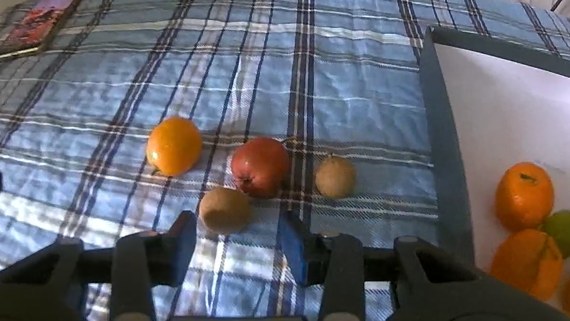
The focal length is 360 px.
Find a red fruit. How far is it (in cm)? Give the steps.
Position in the image: (260, 163)
Opposite edges: (260, 137), (260, 197)
Apparent size = 197 - 137 = 60 px
Physical size ≈ 3.2 cm
Distance from the camera = focal length * physical size / apparent size = 360 * 3.2 / 60 = 19.2 cm
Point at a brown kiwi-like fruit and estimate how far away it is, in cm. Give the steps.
Position in the image: (225, 210)
Opposite edges: (199, 210), (250, 210)
Apparent size = 250 - 199 = 51 px
Physical size ≈ 2.5 cm
Distance from the camera = focal length * physical size / apparent size = 360 * 2.5 / 51 = 17.6 cm
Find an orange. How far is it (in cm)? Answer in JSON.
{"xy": [529, 260], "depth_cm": 10.9}
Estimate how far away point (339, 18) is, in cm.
31.9
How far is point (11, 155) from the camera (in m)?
0.232
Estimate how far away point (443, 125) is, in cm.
18.1
